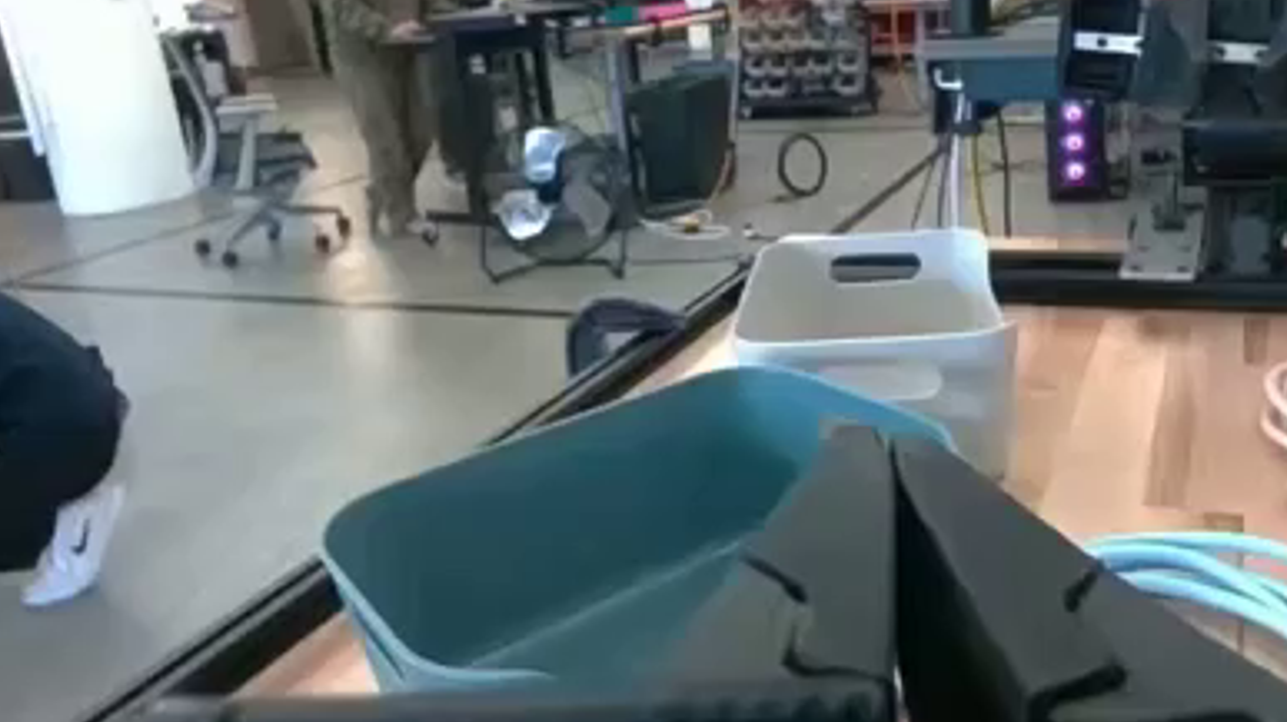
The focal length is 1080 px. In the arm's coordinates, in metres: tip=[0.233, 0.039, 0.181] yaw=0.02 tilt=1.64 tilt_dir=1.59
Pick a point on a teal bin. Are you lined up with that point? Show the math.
Teal bin: pixel (530, 563)
Spot straight below the gripper: below the image
Error right in the image ≈ -0.135 m
Error up in the image ≈ 0.288 m
Image right, in the arm's axes = (cos(yaw), sin(yaw)) = (cos(0.02), sin(0.02)) = (1.000, 0.020)
Image up, in the arm's axes = (-sin(yaw), cos(yaw)) = (-0.020, 1.000)
Move = error right × image right + error up × image up = -0.135 × (1.000, 0.020) + 0.288 × (-0.020, 1.000) = (-0.141, 0.285) m
Goal = tip + move = (0.233, 0.039) + (-0.141, 0.285) = (0.092, 0.324) m
Distance to move = √((-0.141)² + 0.285²) = 0.318 m
Lined up (within 0.02 m)? 0.318 ≥ 0.02, so no
